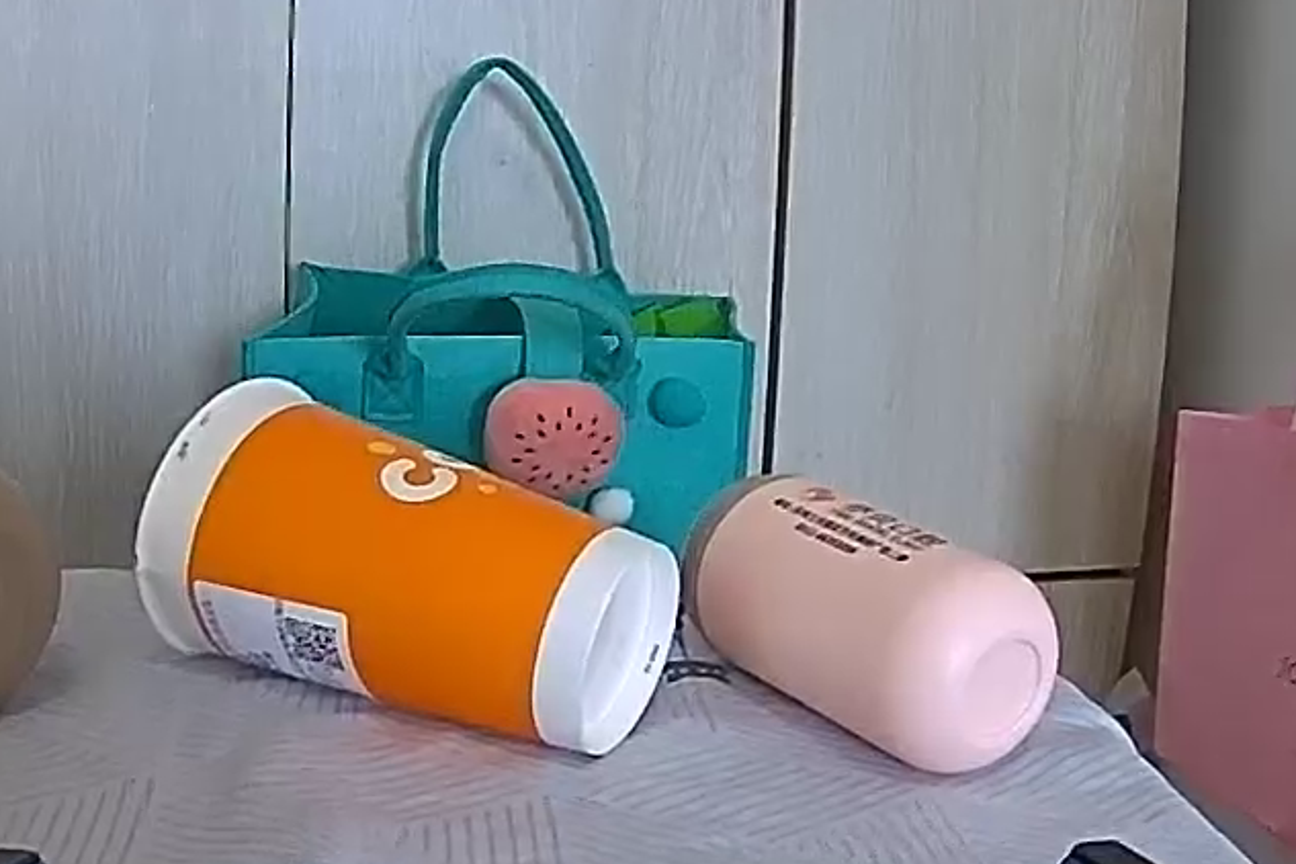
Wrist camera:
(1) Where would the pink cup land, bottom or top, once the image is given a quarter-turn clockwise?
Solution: bottom
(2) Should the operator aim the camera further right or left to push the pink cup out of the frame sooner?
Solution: left
